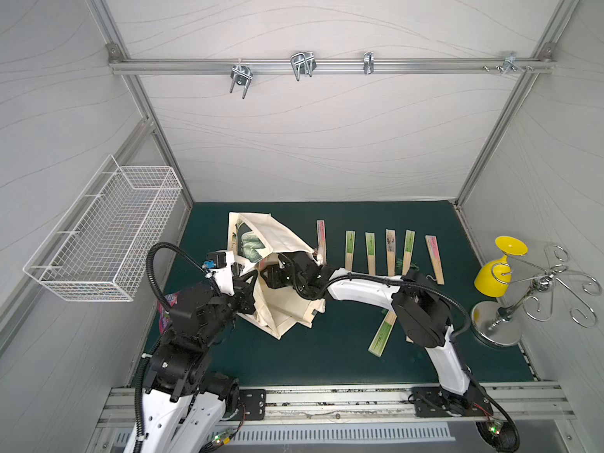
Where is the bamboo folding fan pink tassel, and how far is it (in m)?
(389, 235), 1.124 m
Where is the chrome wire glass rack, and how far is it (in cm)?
(504, 328), 88.0 cm
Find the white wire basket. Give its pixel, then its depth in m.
(138, 203), 0.793 m
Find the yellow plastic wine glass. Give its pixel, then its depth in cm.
(493, 277), 68.7 cm
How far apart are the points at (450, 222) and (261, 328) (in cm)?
89.8
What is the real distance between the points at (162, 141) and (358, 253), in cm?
81.1
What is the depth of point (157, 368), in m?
0.458
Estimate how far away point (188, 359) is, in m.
0.469
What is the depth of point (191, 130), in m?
0.993
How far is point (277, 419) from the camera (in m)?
0.735
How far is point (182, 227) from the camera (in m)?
1.191
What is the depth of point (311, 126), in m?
0.996
